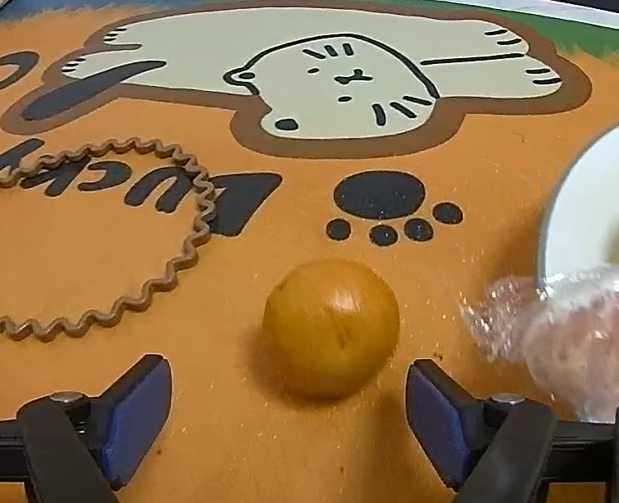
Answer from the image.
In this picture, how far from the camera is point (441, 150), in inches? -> Looks like 10.5 in.
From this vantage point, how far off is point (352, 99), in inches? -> Depth: 12.0 in.
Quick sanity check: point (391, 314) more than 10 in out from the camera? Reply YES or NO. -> NO
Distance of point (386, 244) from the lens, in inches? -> Looks like 9.0 in.
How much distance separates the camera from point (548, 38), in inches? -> It's roughly 13.1 in from the lens.
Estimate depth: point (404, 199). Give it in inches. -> Looks like 9.7 in.
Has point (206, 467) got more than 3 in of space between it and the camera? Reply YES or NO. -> YES
